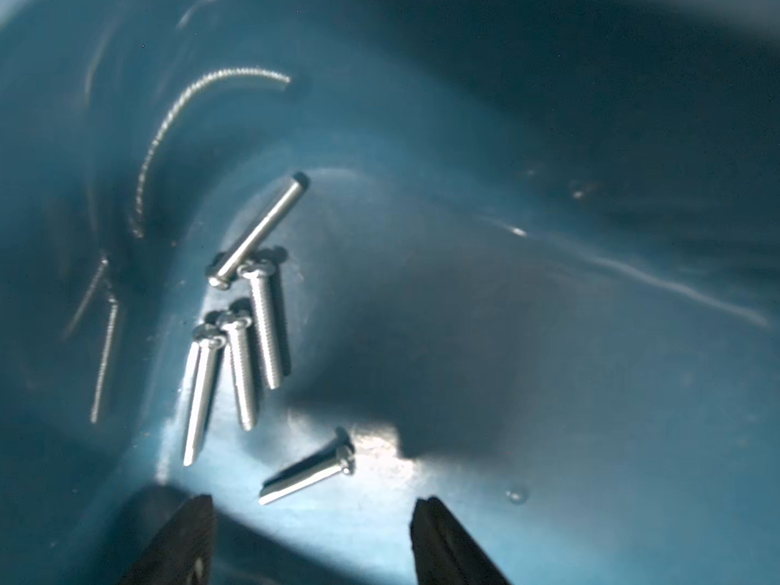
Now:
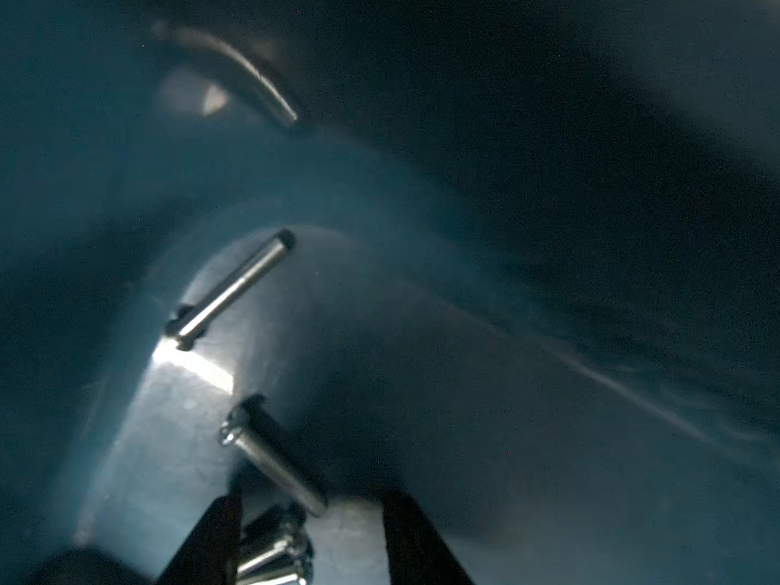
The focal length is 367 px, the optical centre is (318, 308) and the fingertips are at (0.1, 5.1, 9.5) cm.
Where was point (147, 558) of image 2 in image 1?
[215, 488]
